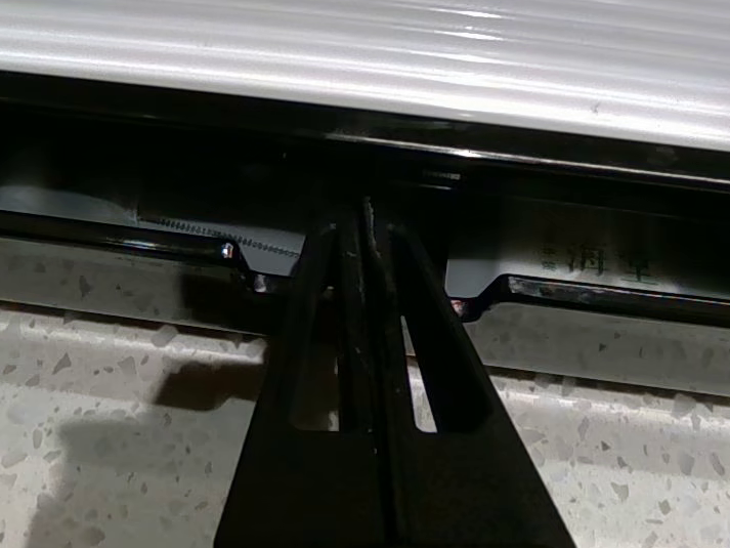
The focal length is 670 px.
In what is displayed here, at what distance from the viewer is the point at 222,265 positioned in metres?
0.11

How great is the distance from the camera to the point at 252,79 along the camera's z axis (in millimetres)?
109

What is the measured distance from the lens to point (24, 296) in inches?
5.41

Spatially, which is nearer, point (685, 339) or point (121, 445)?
point (685, 339)

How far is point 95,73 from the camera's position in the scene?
10.7cm

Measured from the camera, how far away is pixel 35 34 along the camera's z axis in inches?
4.31

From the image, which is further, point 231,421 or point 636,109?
point 231,421

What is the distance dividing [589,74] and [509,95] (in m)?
0.01

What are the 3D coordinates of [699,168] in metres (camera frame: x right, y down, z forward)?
(0.052, -0.016, 0.108)

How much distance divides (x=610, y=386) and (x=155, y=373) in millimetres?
108

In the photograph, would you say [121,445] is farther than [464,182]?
Yes

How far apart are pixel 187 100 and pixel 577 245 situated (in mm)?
85

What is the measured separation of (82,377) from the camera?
0.503 ft

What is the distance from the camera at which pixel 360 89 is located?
0.358 feet

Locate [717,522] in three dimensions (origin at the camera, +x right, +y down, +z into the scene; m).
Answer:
(0.077, 0.055, 0.154)

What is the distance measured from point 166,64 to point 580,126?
0.224 feet

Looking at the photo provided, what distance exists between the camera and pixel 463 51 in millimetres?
114

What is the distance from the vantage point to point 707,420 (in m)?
0.16

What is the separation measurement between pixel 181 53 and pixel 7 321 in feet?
0.29

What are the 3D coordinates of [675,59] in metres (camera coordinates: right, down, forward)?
(0.052, -0.036, 0.116)

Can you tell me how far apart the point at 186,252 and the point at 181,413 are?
5.8 cm
